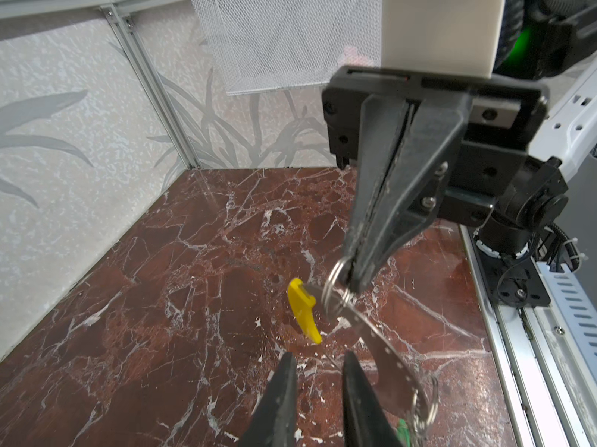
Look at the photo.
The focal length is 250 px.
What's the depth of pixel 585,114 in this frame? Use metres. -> It's 0.247 metres away.
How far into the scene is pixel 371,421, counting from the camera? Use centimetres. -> 6.1 centimetres, roughly.
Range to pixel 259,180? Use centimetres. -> 66.2 centimetres.
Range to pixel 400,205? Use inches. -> Roughly 3.8 inches from the viewpoint.
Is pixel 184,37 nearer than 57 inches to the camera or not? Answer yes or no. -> yes
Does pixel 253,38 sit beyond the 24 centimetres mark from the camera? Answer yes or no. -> yes
